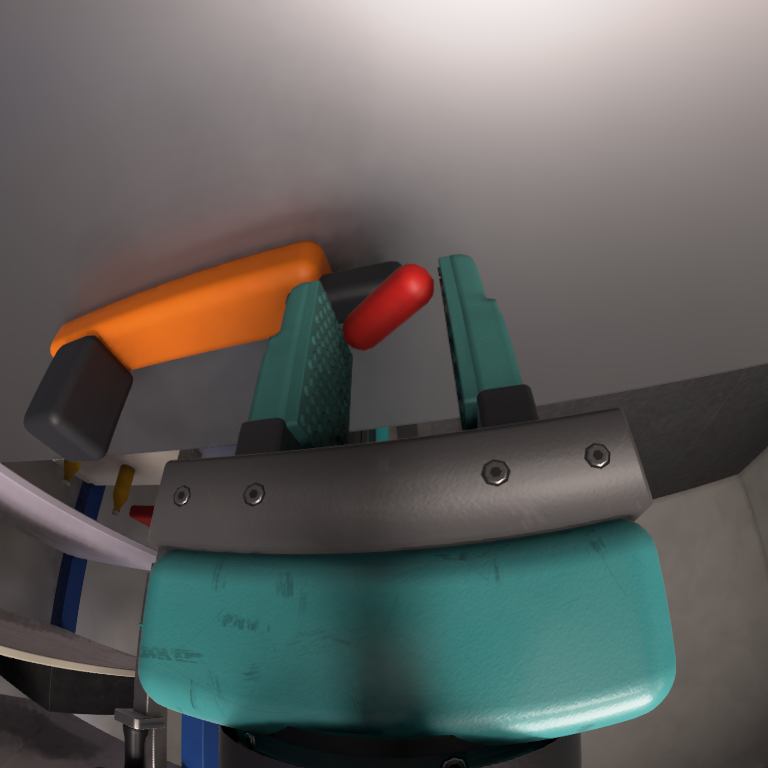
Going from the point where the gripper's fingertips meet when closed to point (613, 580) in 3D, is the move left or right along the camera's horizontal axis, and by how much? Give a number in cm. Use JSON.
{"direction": "right", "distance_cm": 3.1}

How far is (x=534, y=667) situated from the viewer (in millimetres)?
42

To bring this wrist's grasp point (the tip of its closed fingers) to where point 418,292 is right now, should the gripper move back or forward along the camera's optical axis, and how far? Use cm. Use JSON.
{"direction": "back", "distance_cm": 2.2}

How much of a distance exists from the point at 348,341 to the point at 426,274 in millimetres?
33

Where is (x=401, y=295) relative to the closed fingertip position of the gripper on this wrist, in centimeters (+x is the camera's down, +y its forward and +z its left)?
(-0.1, -2.1, -0.3)

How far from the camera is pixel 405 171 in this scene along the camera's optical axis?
170mm

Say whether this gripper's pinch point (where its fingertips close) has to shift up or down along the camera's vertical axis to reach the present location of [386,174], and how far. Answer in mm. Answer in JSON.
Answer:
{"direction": "up", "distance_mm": 76}

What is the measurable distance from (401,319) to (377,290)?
11 millimetres

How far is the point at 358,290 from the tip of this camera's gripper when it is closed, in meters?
0.053

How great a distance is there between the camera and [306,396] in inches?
3.71

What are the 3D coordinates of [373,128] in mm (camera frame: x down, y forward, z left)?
(-114, 152, 5)

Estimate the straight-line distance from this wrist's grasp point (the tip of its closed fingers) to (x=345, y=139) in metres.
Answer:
0.094

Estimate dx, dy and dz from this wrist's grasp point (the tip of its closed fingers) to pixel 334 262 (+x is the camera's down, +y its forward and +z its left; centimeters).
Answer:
(-4.4, 8.4, 3.0)

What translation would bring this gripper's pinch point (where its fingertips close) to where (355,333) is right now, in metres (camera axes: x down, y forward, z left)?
(0.008, -0.009, 0.011)

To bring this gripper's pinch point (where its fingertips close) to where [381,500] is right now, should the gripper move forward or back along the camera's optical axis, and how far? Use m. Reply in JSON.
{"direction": "back", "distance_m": 0.066}

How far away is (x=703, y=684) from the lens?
2.041m

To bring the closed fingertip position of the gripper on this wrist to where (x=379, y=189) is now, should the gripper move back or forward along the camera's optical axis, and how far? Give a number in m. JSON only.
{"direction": "forward", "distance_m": 0.049}

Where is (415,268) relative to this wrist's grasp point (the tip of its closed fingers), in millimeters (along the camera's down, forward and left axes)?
(-9, -22, -7)

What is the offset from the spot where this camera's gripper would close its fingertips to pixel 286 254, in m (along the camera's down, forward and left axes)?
(-0.041, 0.058, 0.051)

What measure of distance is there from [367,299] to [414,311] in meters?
0.015
